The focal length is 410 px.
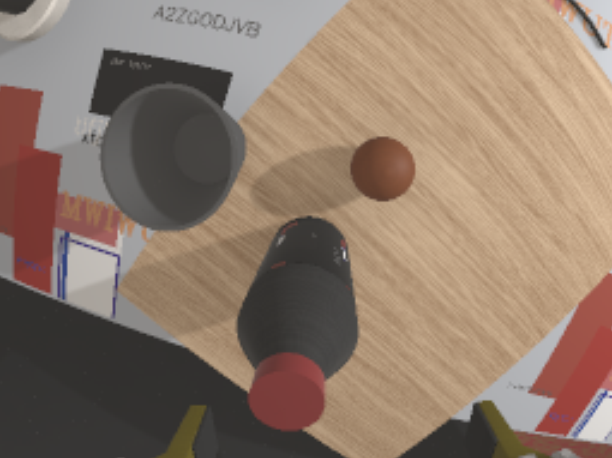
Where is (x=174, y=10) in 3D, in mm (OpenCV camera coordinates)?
(-103, -174, 278)

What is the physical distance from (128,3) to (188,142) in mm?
133

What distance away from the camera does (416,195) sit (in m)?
0.305

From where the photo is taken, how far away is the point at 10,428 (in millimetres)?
463

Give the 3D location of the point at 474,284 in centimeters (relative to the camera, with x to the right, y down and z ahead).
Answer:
(14.2, 4.4, 32.1)

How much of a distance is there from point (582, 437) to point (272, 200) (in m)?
0.447

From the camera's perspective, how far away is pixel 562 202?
29.8 centimetres

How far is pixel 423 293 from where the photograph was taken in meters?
0.325

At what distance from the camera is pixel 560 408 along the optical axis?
351mm

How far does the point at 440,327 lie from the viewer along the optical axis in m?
0.332

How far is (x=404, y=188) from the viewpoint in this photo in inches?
10.52

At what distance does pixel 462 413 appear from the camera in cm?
35.6

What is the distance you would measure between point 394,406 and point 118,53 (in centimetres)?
40.0
